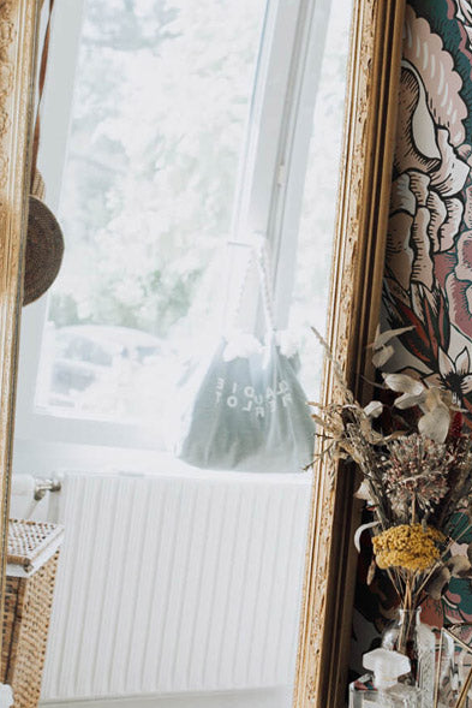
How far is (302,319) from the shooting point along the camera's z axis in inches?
61.6

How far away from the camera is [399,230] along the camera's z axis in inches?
61.5

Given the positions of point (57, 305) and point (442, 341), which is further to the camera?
point (57, 305)

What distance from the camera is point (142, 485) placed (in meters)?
1.72

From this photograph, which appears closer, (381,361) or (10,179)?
(381,361)

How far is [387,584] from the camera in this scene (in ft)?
5.23

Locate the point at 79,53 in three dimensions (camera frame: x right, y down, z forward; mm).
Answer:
(-244, -470, 1815)

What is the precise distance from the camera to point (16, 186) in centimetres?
192

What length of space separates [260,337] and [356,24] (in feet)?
1.40

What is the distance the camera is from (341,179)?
1.51 meters

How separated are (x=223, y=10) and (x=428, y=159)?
36 cm

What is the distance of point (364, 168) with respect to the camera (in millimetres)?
1499

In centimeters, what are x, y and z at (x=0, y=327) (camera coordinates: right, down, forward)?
(-39, -4, 193)

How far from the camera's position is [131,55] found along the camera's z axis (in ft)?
5.70

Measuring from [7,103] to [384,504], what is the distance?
96 centimetres

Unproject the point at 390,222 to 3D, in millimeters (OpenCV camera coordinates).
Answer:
(206, -175, 1572)

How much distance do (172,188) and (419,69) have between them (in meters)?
0.40

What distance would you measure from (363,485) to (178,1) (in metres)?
0.74

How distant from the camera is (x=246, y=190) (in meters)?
1.61

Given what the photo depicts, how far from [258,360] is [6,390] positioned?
0.53 metres

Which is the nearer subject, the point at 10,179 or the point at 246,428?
the point at 246,428
